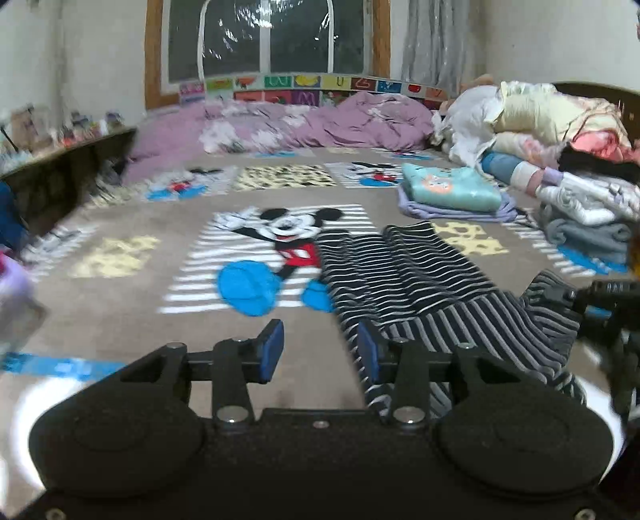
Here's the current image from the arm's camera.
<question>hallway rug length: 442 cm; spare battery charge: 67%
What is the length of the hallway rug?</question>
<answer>The hallway rug is 442 cm long.</answer>
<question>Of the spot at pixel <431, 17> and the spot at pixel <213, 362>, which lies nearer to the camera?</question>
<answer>The spot at pixel <213, 362>.</answer>
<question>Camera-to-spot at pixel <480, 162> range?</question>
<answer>Close to 1.010 m.</answer>
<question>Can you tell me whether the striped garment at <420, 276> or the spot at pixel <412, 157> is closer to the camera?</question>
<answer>It looks like the striped garment at <420, 276> is nearer.</answer>
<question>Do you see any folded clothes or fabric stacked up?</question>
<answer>Yes, on the right.</answer>
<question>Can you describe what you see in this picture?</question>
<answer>Behind my black and blue gripper is a bed with a cartoon mouse sheet, a striped garment laid out on it, piles of folded clothes on the right, and a rumpled purple blanket below a window.</answer>
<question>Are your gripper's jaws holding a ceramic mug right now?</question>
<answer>No, I'm not holding a mug.</answer>
